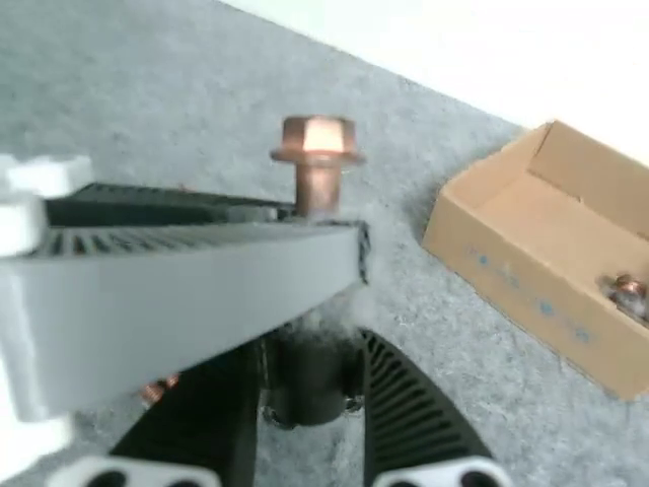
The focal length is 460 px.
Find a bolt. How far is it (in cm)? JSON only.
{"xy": [318, 142], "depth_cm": 9.7}
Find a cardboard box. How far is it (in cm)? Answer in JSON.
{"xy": [546, 217], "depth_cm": 35.5}
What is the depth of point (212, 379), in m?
0.098
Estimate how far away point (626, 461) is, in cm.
22.8
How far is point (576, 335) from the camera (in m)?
0.256
